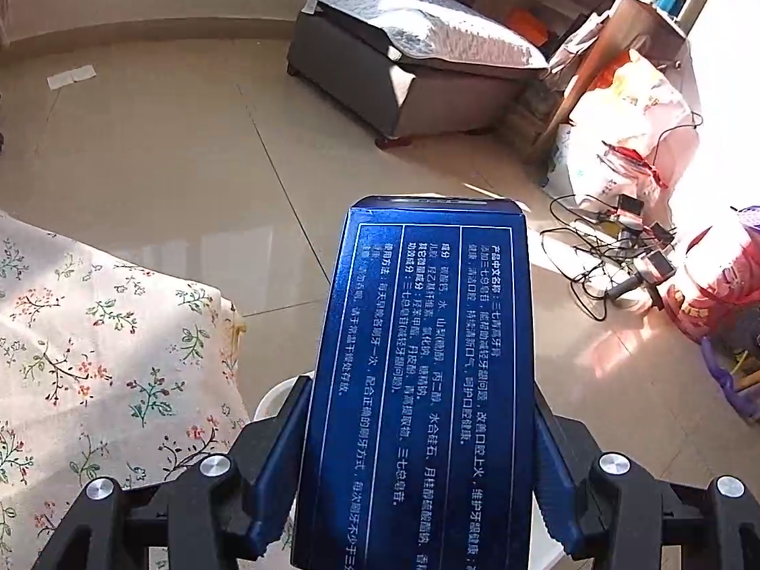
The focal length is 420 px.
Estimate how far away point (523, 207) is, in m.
1.148
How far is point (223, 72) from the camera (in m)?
1.128
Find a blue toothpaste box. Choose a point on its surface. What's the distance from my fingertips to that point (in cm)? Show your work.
Where the fingertips would meet: pixel (414, 391), depth ≈ 13.1 cm
Blue toothpaste box: pixel (414, 500), depth ≈ 8.8 cm
Forward = object depth - fingertip depth = 8.8 - 13.1 = -4.3 cm
Right of the fingertips ≈ 0.0 cm
Down from the fingertips ≈ 1.6 cm
Distance = √(forward² + right² + down²) = √((-4.3)² + 0.0² + 1.6²) = 4.6 cm
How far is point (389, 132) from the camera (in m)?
1.054
